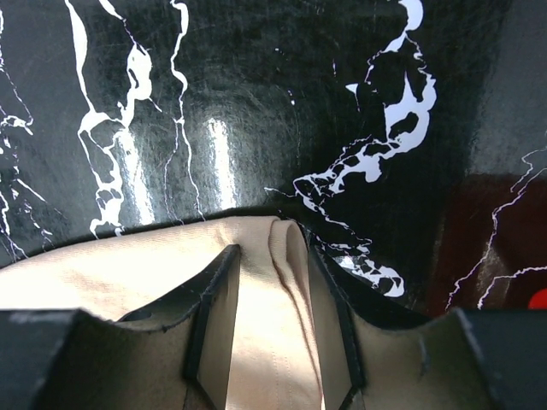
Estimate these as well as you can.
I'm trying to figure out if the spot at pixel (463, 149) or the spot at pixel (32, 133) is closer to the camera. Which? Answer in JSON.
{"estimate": "spot at pixel (463, 149)"}

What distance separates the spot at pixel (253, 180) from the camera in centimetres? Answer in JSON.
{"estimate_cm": 14.4}

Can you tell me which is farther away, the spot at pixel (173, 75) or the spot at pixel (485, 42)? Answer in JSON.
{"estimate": "spot at pixel (173, 75)"}

